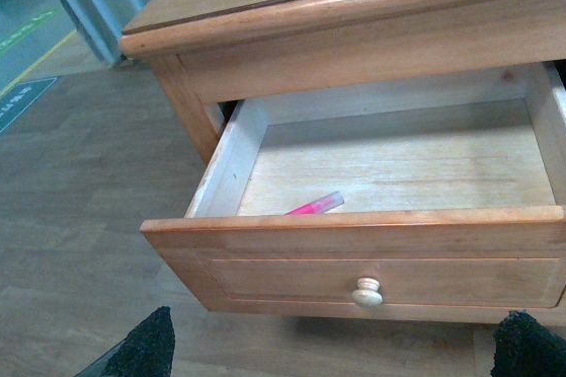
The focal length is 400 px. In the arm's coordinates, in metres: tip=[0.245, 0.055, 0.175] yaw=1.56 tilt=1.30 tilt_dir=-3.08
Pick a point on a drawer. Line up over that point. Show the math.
Drawer: at (378, 221)
Where the gripper would land: below the picture
Offset right in the picture ≈ 0.017 m
Offset up in the picture ≈ 0.138 m
Picture right, in the arm's axes = (cos(yaw), sin(yaw)) = (cos(1.56), sin(1.56)) = (0.011, 1.000)
Picture up, in the arm's axes = (-sin(yaw), cos(yaw)) = (-1.000, 0.011)
Move = offset right · picture right + offset up · picture up = 0.017 · (0.011, 1.000) + 0.138 · (-1.000, 0.011) = (-0.138, 0.019) m
Goal = tip + move = (0.245, 0.055) + (-0.138, 0.019) = (0.107, 0.074) m
Distance to move = √((-0.138)² + 0.019²) = 0.139 m
Lined up before moving (within 0.02 m)? 0.139 ≥ 0.02, so no
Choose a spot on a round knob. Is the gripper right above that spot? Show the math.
Round knob: at (368, 292)
Where the gripper would land: below the picture
Offset right in the picture ≈ -0.001 m
Offset up in the picture ≈ 0.129 m
Picture right, in the arm's axes = (cos(yaw), sin(yaw)) = (cos(1.56), sin(1.56)) = (0.011, 1.000)
Picture up, in the arm's axes = (-sin(yaw), cos(yaw)) = (-1.000, 0.011)
Move = offset right · picture right + offset up · picture up = -0.001 · (0.011, 1.000) + 0.129 · (-1.000, 0.011) = (-0.129, 0.000) m
Goal = tip + move = (0.245, 0.055) + (-0.129, 0.000) = (0.116, 0.055) m
Distance to move = √((-0.129)² + 0.000²) = 0.129 m
Lined up (within 0.02 m)? 0.129 ≥ 0.02, so no
